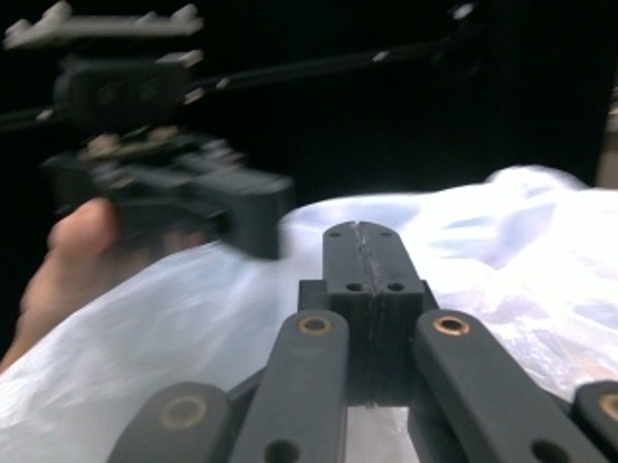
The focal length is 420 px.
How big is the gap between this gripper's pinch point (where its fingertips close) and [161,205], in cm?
7.6

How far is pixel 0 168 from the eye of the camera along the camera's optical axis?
1.11 m

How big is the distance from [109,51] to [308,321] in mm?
178

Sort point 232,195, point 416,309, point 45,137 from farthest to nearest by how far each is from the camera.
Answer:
point 45,137 > point 232,195 > point 416,309

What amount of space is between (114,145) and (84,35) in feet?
0.15

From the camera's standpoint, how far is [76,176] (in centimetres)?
17.6

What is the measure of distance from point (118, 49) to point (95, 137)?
41 millimetres

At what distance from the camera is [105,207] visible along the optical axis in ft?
0.52

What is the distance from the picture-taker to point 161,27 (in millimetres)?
185

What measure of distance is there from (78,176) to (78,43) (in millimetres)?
57

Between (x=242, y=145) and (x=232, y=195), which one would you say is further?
(x=242, y=145)

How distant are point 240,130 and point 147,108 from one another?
3.797 feet

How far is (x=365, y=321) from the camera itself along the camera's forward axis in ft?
0.23

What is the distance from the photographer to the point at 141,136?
204mm

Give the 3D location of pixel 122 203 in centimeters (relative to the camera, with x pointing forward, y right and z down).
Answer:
(15.7, -6.9, -1.0)

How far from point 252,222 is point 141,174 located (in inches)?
2.62

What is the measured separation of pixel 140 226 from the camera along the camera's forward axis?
0.516 ft

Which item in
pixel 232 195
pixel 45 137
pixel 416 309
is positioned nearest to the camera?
pixel 416 309

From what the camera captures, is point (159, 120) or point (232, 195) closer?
point (232, 195)

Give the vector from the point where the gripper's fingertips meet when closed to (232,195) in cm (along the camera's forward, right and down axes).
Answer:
(1.9, -3.5, -1.8)

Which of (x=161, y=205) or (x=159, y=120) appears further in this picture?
(x=159, y=120)

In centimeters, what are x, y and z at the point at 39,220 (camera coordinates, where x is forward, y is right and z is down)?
(118.2, -74.9, -2.9)

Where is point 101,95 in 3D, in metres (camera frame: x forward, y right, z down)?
(0.186, -0.091, -0.060)

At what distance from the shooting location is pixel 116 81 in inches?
7.36

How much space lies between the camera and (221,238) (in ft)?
0.47

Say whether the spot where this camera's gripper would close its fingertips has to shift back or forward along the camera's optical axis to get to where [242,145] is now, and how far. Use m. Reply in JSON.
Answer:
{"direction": "forward", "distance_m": 1.219}
